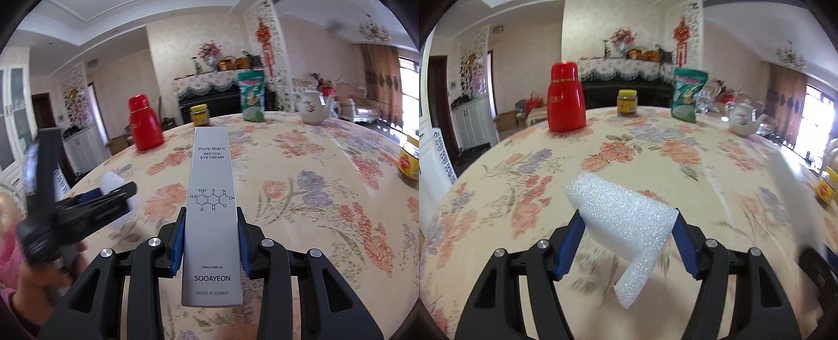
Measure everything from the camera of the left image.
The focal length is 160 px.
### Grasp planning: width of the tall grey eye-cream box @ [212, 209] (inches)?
1.3

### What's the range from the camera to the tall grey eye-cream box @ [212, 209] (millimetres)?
106

